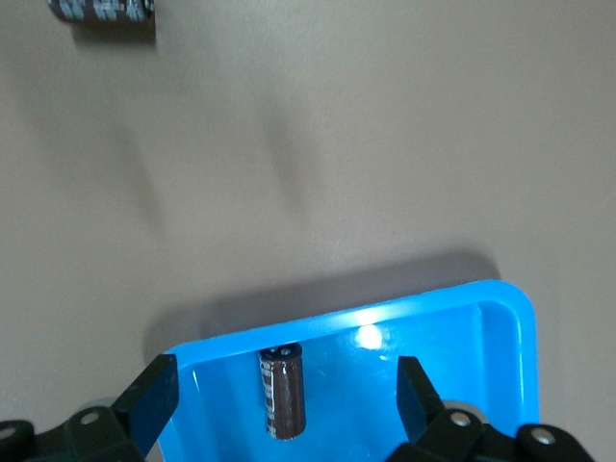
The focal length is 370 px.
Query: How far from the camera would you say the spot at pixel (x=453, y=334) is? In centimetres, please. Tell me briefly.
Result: Approximately 28.2 centimetres.
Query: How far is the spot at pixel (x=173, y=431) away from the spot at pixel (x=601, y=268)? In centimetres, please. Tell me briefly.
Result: Close to 33.3 centimetres.
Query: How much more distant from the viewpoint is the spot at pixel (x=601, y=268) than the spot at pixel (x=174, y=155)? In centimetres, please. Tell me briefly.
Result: About 4.7 centimetres further away.
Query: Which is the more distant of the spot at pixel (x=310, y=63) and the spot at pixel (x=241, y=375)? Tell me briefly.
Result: It would be the spot at pixel (x=241, y=375).
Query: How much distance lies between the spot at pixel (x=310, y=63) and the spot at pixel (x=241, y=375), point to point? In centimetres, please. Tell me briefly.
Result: roughly 22.0 centimetres
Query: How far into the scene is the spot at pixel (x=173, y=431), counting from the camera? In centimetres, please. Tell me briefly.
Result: Roughly 24.5 centimetres.
